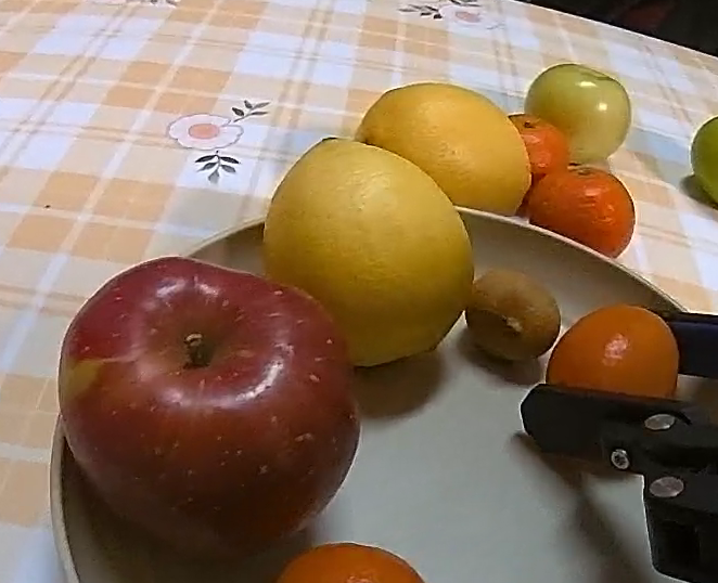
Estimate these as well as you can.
Query: How far off is the point at 523,249 from whoever took this picture in millimetres? A rough figure will do.
Result: 260
Query: How far off is the point at 605,33 from whoever took this picture in millimetres? A rough figure will do.
Result: 523
Query: How far off is the point at 323,241 from whoever took this picture in millimetres? A rough figure will do.
Result: 203
Query: How far off is the point at 210,181 from whoever took this picture in millimetres? A rough figure will do.
Result: 303
Query: How far off is the point at 694,159 from whoever took this picture in millimetres? A rough figure will do.
Result: 358
Query: How far off is the point at 76,206 from whoever took this picture in millimetres? A rough figure will do.
Result: 282
